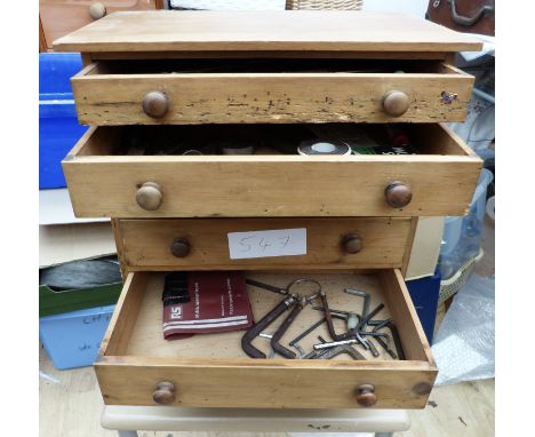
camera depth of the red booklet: 80.6 cm
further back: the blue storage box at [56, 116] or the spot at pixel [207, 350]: the blue storage box at [56, 116]
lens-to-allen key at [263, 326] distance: 79.1 cm
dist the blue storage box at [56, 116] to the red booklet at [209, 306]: 37.0 cm
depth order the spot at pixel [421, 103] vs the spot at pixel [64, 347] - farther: the spot at pixel [64, 347]
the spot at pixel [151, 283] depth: 84.4 cm
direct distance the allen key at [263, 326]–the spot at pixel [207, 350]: 7.1 cm
